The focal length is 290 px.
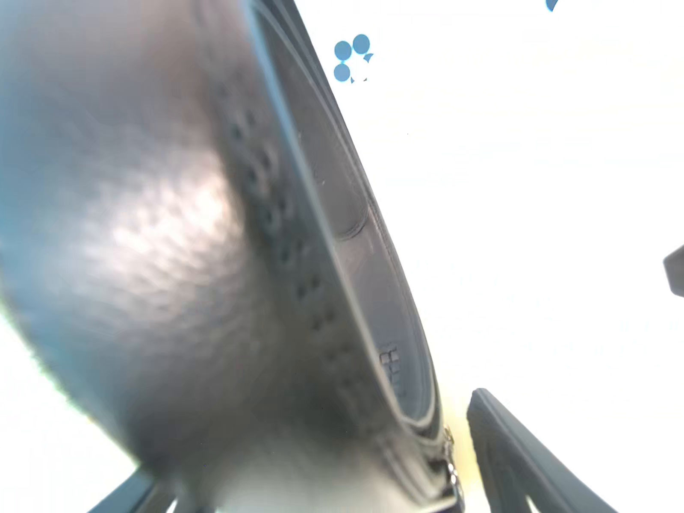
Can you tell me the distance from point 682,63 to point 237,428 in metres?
0.464

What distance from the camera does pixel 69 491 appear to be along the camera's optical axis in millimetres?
200

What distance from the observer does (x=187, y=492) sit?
0.058m

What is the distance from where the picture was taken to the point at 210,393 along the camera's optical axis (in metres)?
0.052

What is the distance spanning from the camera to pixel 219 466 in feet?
0.188

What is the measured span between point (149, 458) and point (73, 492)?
23.2 centimetres

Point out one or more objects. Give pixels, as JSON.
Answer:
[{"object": "coil", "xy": [170, 249]}]

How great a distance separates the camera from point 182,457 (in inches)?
2.15

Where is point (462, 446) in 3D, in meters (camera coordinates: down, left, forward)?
(0.097, -0.066, 0.162)

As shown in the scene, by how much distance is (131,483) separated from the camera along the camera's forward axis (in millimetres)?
67

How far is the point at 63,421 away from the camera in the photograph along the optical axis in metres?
0.229

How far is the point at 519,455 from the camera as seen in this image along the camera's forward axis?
0.068m

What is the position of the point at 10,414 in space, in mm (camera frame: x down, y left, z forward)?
(121, 271, 244)

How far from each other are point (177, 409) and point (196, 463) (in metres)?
0.013
